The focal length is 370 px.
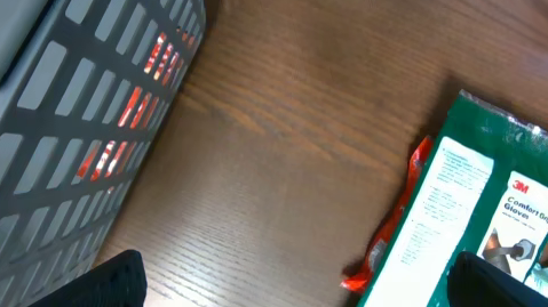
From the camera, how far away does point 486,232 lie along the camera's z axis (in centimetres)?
31.8

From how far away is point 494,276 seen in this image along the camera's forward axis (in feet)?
0.25

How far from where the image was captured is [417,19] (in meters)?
0.37

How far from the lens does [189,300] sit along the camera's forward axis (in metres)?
0.37

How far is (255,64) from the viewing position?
372 mm

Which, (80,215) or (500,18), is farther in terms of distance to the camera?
(500,18)

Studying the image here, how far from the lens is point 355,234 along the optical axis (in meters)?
0.37

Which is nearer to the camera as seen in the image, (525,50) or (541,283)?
(541,283)

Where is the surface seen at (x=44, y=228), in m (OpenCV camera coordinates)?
(-0.120, 0.039, 0.201)

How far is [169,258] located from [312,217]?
145 mm

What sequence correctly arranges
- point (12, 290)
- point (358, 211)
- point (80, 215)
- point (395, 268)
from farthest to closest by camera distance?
point (358, 211)
point (395, 268)
point (80, 215)
point (12, 290)

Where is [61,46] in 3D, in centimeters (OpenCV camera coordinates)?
(-8.0, -4.1, 14.2)

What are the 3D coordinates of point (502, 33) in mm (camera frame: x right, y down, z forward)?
(240, -126, 371)

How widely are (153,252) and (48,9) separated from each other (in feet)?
0.99

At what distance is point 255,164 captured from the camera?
0.37m

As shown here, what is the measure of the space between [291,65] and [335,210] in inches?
5.99

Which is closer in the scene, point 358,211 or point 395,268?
point 395,268

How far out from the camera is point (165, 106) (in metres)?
0.31

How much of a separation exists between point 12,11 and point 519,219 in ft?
1.23

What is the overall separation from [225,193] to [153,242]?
0.275ft

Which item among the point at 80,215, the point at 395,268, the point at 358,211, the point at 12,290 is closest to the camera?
the point at 12,290

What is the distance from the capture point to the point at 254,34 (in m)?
0.37

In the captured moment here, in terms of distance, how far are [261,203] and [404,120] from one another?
16.7cm
